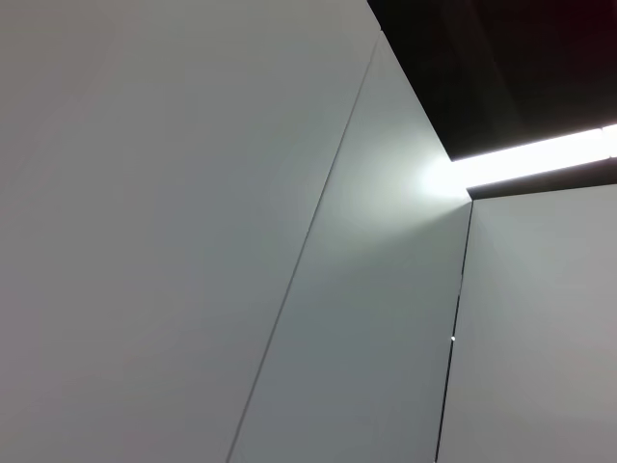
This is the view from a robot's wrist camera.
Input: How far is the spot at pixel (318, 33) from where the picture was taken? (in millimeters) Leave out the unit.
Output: 740
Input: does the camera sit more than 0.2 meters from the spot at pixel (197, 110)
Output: yes
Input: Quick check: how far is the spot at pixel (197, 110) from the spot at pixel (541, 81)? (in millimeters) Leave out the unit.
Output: 2086
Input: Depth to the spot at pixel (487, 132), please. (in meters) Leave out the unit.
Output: 2.712
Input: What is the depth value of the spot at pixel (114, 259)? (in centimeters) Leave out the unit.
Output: 44.3
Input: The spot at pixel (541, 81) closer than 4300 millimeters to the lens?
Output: yes
